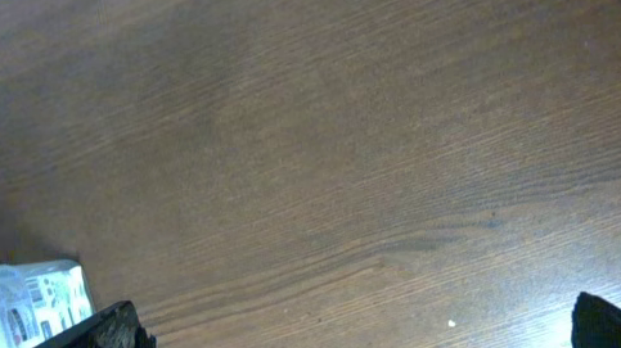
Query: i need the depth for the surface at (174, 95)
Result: 14.6 in
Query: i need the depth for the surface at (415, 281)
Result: 12.7 in
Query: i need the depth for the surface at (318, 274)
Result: 13.2 in
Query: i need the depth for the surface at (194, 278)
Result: 14.0 in
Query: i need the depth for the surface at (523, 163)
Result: 12.3 in
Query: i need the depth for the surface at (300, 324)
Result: 13.2 in
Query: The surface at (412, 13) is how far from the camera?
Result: 13.2 in
